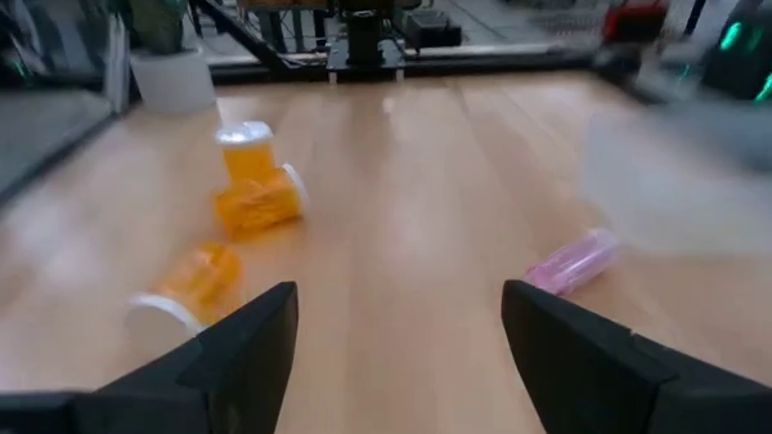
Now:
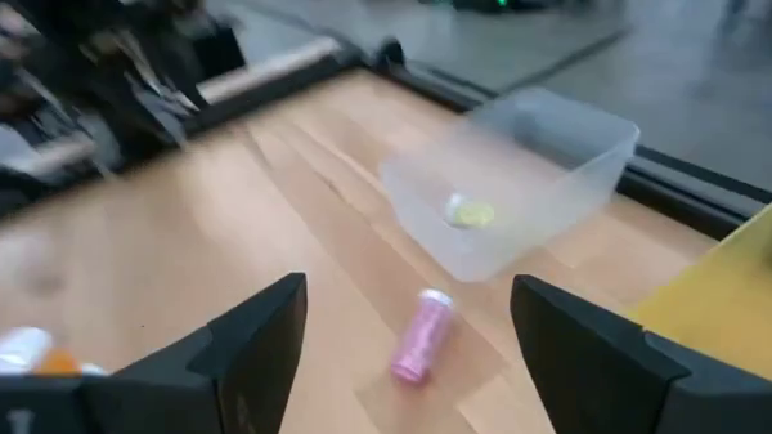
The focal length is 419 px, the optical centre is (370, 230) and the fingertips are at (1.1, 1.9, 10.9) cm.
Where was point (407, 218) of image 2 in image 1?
[585, 184]
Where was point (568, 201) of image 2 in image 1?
out of view
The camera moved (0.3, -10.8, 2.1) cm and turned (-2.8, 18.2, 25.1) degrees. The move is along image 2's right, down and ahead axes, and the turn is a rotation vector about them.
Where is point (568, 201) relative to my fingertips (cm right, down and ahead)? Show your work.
In image 1: out of view, so can't triangulate
Estimated depth: about 33.0 cm
Right of the camera = (x - centre x) * depth / focal length = (568 - 370) * 33.0 / 419 = 15.6 cm
Down from the camera = (y - centre y) * depth / focal length = (201 - 230) * 33.0 / 419 = -2.3 cm
Offset = (right, down, depth) - fingertips = (15.6, -2.3, 33.0) - (1.1, 1.9, 10.9) = (14.5, -4.2, 22.1) cm
Between the fingers? no
